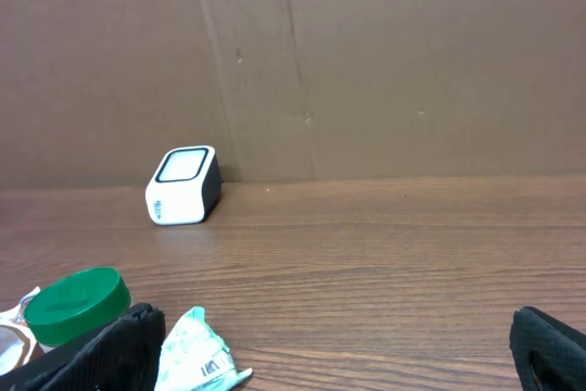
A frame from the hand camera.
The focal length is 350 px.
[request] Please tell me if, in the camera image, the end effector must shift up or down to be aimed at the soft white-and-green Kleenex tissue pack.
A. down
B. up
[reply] A.
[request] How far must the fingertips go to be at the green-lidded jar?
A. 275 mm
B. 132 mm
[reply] A.
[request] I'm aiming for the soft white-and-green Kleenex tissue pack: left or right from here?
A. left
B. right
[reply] A.
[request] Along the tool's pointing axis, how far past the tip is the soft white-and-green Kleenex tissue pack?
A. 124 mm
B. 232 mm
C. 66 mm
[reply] A.
